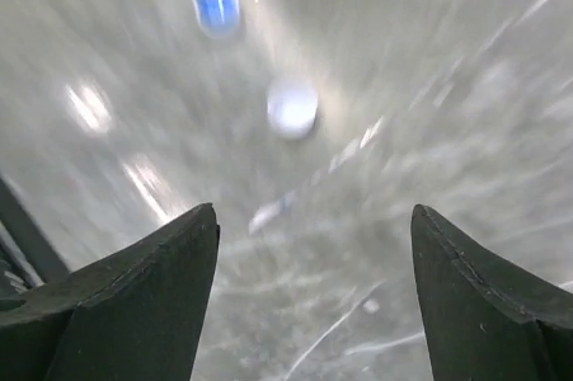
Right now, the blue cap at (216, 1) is 21 centimetres from the gripper tips.
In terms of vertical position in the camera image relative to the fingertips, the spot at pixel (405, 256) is further down.
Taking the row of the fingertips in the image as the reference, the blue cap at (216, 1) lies above it.
